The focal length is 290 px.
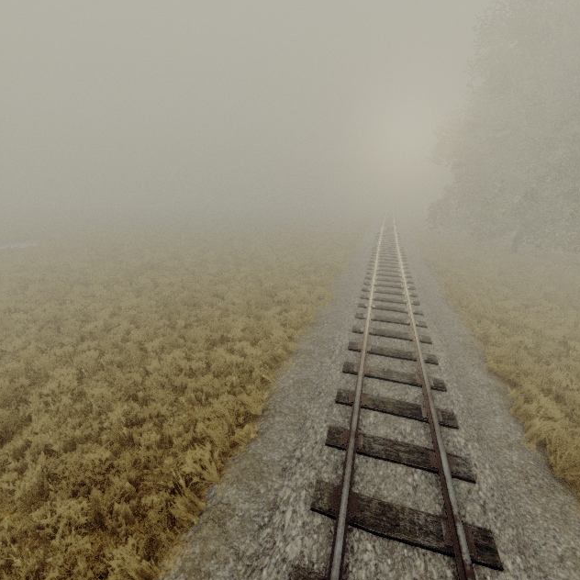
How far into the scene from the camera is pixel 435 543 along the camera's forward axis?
3934mm

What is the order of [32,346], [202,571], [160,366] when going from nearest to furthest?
1. [202,571]
2. [160,366]
3. [32,346]

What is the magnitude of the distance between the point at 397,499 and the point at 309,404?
2.60 metres

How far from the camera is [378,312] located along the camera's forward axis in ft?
38.2

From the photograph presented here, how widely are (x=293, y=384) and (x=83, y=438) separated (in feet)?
15.4

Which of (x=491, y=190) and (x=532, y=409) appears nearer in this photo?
(x=532, y=409)

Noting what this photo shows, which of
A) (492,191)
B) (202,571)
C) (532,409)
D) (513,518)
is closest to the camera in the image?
(202,571)

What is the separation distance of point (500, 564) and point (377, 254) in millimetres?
18860

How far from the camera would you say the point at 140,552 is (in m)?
4.10

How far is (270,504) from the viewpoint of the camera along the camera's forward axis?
459cm

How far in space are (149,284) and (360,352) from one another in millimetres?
11726

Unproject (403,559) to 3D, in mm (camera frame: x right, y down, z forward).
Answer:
(1474, 3500, 3805)

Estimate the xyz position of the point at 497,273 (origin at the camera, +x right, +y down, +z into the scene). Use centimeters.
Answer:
(1396, -114, 1972)

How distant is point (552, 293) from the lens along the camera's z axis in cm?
1550

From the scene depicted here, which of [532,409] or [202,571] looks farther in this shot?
[532,409]

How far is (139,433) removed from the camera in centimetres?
630

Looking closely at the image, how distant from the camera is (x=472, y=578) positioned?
3.44 metres

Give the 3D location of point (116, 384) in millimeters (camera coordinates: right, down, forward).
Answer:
(-4433, 2399, 7482)

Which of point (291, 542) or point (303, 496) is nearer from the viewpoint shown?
point (291, 542)

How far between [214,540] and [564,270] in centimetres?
2527

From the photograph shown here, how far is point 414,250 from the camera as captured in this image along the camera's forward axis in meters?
25.3

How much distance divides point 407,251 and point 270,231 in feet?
55.2

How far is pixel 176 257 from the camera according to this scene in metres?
21.5
